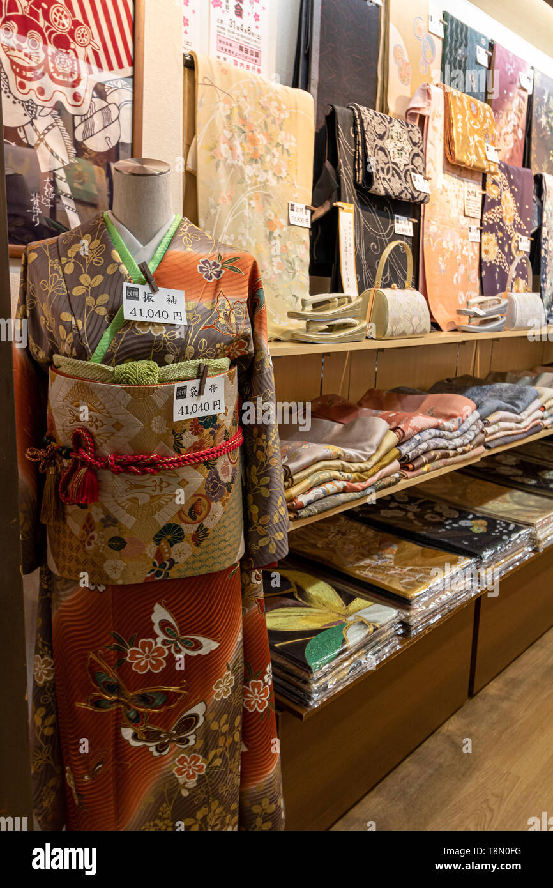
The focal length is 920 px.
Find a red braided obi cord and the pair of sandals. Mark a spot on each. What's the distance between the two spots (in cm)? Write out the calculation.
Red braided obi cord: at (117, 464), depth ≈ 151.0 cm
Pair of sandals: at (330, 319), depth ≈ 205.8 cm
Difference across the image ≈ 49.4 cm
Depth difference = 205.8 − 151.0 = 54.8 cm
Total distance = √(difference across the image² + depth difference²) = √(49.4² + 54.8²) = 73.8 cm
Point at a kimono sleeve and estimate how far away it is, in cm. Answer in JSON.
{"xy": [29, 423], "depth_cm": 163.8}
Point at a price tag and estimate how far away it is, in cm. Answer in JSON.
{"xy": [347, 248], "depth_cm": 227.6}
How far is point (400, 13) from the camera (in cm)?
240.6
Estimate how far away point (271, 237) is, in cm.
207.5
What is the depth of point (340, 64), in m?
2.26
